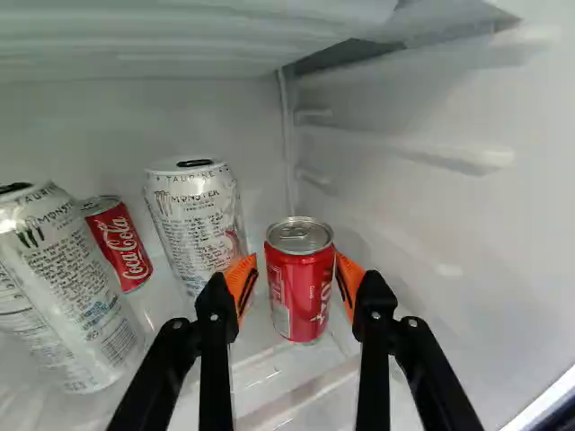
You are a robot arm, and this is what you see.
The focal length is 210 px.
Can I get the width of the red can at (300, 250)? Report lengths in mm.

approx. 51 millimeters

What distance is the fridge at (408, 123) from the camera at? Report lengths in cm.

approx. 17.0 centimeters

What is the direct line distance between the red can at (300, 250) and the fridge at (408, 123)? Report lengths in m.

approx. 0.133 meters

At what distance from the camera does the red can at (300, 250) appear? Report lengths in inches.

approx. 6.1 inches

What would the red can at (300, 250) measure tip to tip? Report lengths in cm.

approx. 11.0 centimeters

